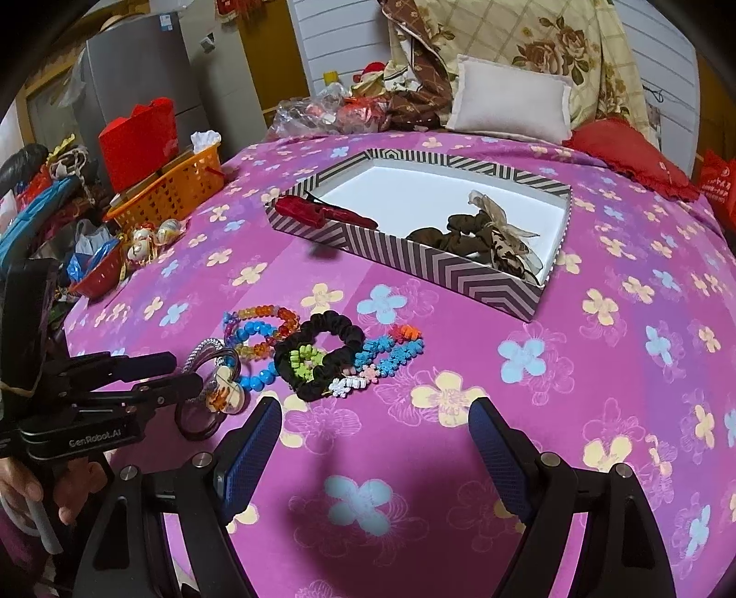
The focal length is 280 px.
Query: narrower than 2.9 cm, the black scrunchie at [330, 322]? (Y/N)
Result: N.
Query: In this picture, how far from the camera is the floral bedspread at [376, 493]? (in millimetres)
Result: Approx. 137 mm.
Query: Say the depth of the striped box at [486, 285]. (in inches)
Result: Approx. 7.6 in.
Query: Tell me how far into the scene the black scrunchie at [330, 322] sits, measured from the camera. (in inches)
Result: Approx. 8.3 in.
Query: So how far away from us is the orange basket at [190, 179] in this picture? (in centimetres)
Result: Approx. 48.4 cm.
